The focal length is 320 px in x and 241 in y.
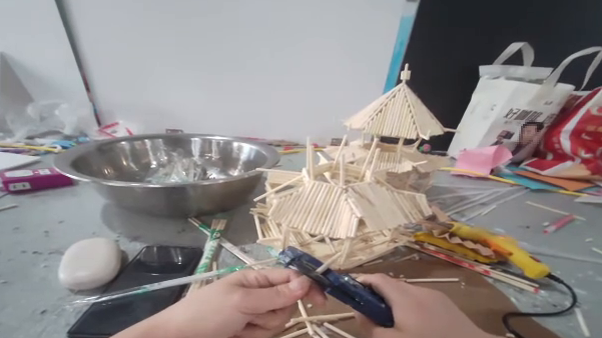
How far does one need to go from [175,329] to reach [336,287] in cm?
10.8

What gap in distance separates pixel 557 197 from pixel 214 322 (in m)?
0.799

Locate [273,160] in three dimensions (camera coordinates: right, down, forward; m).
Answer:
(-0.045, -0.017, 0.538)

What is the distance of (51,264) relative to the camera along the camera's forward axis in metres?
0.362

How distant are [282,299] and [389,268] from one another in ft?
0.776

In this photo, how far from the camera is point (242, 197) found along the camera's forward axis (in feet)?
1.669

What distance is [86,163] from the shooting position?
489mm

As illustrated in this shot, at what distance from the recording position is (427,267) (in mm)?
393

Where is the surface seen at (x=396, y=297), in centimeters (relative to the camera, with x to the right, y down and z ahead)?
(7.2, 12.6, 21.6)

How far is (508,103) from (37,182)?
1.038 m

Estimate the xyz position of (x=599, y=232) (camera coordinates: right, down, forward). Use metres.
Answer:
(0.523, 0.146, 0.532)

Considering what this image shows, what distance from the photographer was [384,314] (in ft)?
0.683

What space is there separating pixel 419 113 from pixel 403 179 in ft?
0.467

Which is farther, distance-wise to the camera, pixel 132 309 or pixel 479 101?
pixel 479 101

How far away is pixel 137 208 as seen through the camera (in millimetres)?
484

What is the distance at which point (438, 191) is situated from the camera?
68.7cm

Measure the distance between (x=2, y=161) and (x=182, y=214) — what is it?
48.1cm

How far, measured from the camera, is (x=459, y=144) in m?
0.938

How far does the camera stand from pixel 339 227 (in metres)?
0.331
